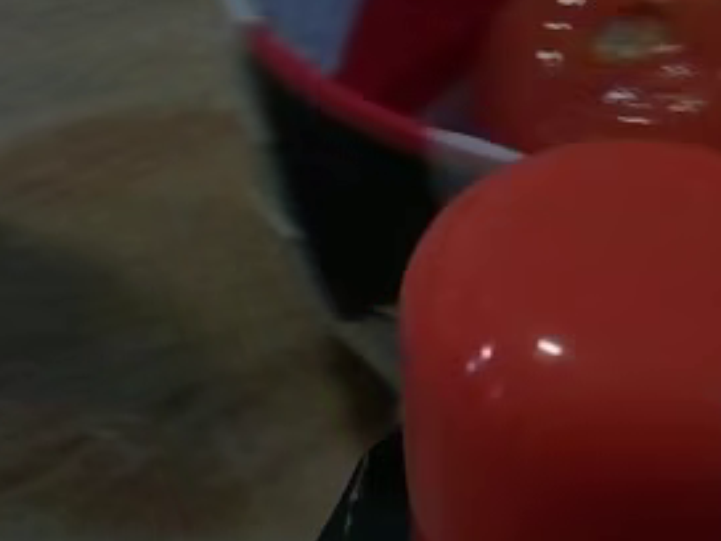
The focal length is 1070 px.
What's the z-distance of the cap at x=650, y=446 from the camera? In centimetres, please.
roughly 5.2 centimetres

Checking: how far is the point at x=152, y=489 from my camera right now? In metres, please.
roughly 0.170 metres

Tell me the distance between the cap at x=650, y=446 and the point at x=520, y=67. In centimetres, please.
roughly 13.6 centimetres

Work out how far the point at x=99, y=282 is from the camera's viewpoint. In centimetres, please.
roughly 21.1 centimetres

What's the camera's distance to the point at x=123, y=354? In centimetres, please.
roughly 19.5 centimetres

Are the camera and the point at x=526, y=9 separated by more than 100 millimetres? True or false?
true

